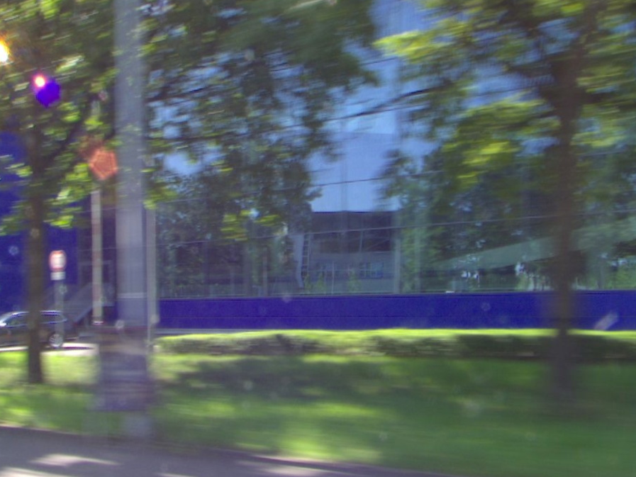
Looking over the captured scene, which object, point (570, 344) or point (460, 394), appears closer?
point (570, 344)

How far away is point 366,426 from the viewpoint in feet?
25.6

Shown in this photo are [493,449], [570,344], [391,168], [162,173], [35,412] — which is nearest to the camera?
[493,449]

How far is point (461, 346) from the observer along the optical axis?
1652 cm

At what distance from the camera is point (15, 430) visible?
7855mm

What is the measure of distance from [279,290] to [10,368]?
21.4 metres

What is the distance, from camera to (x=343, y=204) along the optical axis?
3371 cm

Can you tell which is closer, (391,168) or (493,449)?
(493,449)

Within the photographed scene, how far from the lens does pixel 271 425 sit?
771cm

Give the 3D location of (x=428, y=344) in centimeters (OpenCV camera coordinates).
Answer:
(259, 244, 1689)

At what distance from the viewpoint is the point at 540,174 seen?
1616cm

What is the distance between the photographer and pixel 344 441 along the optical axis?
22.9 ft

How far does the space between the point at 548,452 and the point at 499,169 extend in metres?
11.0

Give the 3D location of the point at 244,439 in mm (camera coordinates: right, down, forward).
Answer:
(-759, 2023, 7109)

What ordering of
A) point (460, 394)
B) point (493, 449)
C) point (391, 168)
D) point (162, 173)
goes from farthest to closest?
point (162, 173) → point (391, 168) → point (460, 394) → point (493, 449)

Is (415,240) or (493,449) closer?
(493,449)

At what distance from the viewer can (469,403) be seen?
1106 cm

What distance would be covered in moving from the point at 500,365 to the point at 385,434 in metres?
7.90

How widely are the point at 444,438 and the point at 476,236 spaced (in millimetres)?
45764

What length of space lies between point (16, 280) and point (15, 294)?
729mm

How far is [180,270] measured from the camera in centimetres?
5736

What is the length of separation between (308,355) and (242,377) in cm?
429

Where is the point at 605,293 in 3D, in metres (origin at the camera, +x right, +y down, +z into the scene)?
(11.09, 2.15, 28.83)
